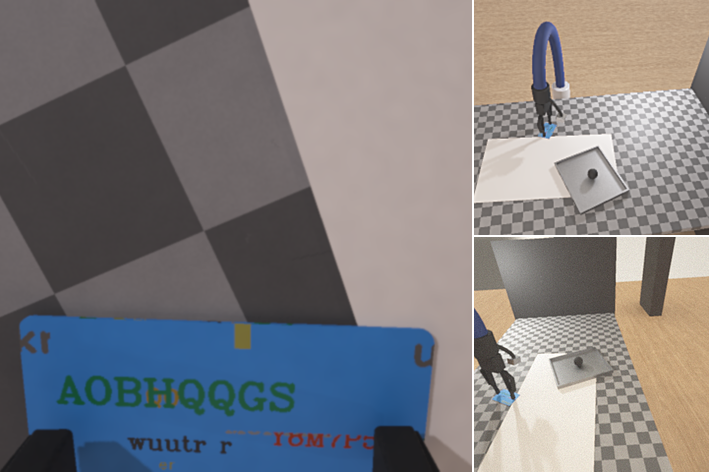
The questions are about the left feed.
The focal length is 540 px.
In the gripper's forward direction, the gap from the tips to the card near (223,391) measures 0.5 centimetres.
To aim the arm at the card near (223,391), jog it 0.1 centimetres left and 1.1 centimetres up.
